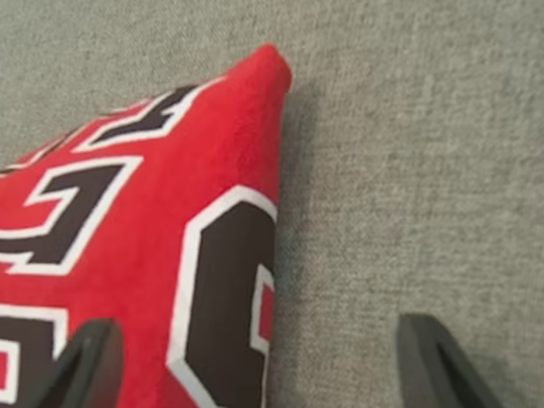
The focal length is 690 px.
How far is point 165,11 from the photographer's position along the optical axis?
18.5 centimetres

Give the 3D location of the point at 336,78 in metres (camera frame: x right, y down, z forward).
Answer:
(0.012, -0.024, 0.138)

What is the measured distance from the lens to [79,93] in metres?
0.200

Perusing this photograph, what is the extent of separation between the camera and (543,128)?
10.7cm

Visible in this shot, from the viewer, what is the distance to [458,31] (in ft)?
0.403

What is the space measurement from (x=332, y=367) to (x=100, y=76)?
11.7cm

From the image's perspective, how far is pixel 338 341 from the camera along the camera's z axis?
0.382 ft

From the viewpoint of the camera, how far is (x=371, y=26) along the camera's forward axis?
0.447ft

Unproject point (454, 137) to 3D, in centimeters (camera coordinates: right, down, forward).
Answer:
(3.0, -1.1, 11.6)

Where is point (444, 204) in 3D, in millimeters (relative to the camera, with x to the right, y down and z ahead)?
(28, 0, 113)

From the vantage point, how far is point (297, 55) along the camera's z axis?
146 mm

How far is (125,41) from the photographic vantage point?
0.633ft

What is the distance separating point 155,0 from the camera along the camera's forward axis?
0.190 meters
